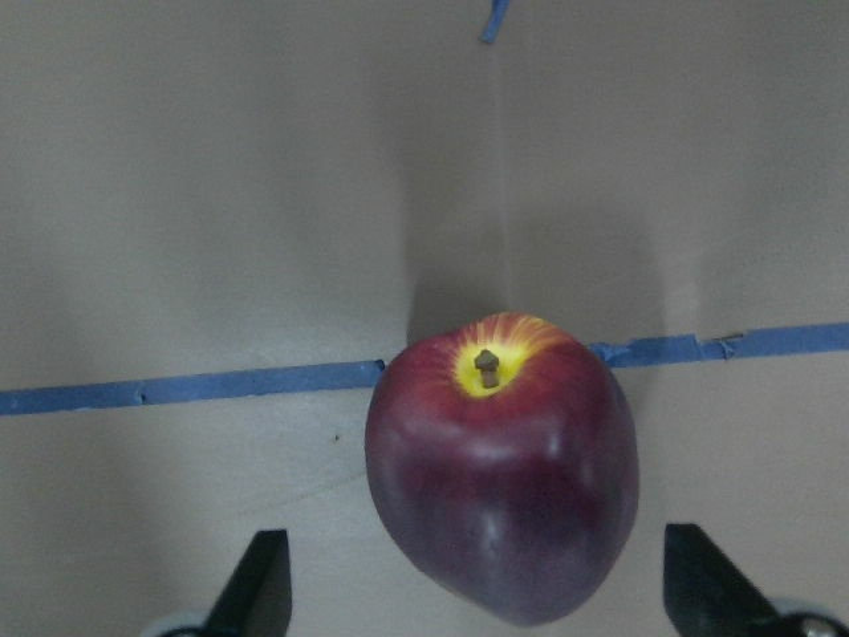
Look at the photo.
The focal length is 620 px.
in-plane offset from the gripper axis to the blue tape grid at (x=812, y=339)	Right 0.11 m, up 0.05 m
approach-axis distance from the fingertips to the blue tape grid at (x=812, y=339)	0.04 m
